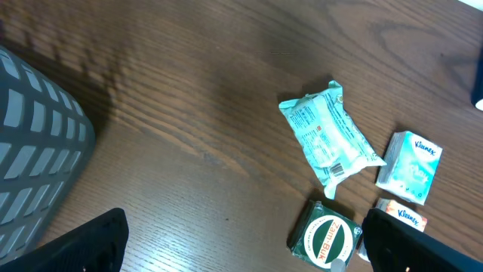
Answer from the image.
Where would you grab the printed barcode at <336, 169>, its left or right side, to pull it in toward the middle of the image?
left
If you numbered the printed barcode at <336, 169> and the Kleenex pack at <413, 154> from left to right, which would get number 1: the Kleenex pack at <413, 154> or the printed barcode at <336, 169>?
the printed barcode
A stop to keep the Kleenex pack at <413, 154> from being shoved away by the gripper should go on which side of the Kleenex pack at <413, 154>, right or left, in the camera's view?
right
